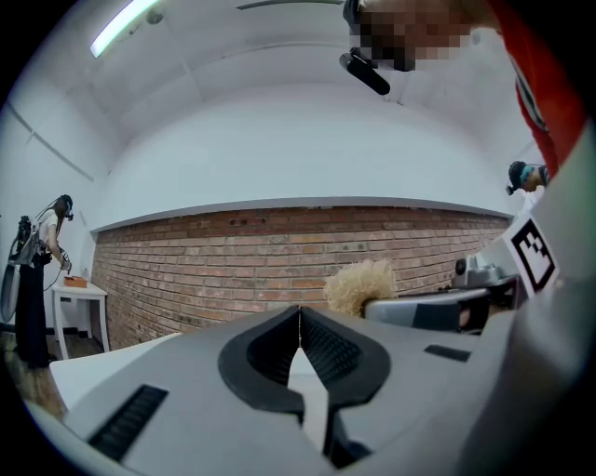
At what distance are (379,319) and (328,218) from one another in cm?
70.8

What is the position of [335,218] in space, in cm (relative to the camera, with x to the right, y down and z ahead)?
(21.4, -11.3, 77.2)

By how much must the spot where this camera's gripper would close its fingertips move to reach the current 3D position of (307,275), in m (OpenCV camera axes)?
(0.042, 0.137, 0.577)

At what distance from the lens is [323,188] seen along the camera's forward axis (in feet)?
2.209

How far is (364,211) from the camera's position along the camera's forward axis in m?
0.779

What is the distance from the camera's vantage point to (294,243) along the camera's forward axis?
2.423 feet

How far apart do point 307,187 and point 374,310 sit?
659mm

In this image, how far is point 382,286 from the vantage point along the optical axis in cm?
11.1

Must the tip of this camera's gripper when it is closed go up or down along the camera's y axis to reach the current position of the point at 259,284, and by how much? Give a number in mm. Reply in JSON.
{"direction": "down", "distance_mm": 183}

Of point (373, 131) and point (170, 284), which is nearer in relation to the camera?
point (170, 284)

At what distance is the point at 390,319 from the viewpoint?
8.9 cm

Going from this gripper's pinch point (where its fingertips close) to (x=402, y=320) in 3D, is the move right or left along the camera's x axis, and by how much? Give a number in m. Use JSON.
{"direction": "right", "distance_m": 0.074}

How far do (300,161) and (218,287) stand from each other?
2.737ft

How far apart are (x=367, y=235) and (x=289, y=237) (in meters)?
0.435

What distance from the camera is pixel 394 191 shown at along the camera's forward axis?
664 mm

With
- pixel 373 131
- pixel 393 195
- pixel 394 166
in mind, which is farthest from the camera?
pixel 373 131

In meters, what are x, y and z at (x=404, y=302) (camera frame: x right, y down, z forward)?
(0.086, 0.052, 0.091)

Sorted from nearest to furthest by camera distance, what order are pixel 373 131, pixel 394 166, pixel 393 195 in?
pixel 393 195, pixel 394 166, pixel 373 131

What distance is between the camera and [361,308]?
0.356 ft

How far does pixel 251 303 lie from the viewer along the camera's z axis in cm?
65.6

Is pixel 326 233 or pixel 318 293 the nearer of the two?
pixel 318 293

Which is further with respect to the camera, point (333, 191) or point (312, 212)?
point (312, 212)

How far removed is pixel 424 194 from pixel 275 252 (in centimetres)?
95.3

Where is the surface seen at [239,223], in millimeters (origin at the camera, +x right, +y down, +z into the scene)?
(-337, -84, 781)

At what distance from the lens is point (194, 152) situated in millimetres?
811

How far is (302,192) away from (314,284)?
0.455 metres

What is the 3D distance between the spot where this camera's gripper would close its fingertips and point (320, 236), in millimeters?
647
